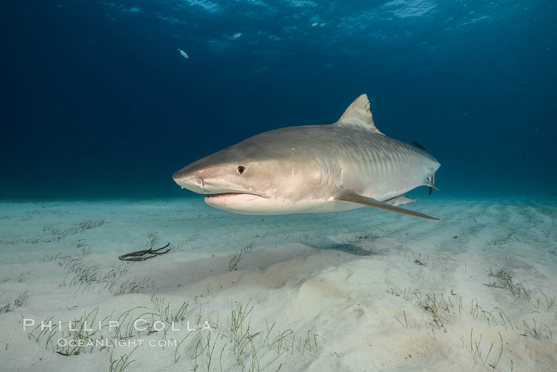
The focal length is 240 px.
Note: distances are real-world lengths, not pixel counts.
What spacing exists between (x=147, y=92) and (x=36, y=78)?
23249mm

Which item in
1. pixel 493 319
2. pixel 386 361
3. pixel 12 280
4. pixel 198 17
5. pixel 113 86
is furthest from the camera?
pixel 113 86

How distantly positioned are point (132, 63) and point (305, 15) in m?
37.6

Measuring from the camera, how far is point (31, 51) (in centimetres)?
4203

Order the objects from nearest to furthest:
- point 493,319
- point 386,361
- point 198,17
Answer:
point 386,361 → point 493,319 → point 198,17

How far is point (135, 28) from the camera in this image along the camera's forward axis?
113ft

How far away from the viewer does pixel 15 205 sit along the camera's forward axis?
12562mm

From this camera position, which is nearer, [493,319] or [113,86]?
[493,319]

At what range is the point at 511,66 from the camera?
5291cm

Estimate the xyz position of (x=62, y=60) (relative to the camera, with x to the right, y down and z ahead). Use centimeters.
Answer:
(-4197, -2431, 4659)

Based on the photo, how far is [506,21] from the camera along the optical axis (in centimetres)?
3372

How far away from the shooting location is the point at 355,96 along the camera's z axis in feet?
186

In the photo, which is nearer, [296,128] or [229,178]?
[229,178]

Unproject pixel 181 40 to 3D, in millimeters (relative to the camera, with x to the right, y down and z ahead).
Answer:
(-15028, -22563, 37250)

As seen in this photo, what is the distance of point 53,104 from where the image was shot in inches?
2891

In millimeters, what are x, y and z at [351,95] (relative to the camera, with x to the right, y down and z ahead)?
(18045, -22280, 58938)

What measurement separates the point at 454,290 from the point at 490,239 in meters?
3.82

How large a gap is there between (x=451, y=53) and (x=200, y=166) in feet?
183

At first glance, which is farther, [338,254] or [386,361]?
[338,254]

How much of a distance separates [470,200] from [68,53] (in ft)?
206

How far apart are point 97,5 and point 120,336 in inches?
1623

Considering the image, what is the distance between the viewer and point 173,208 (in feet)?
40.8

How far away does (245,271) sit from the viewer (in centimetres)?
354
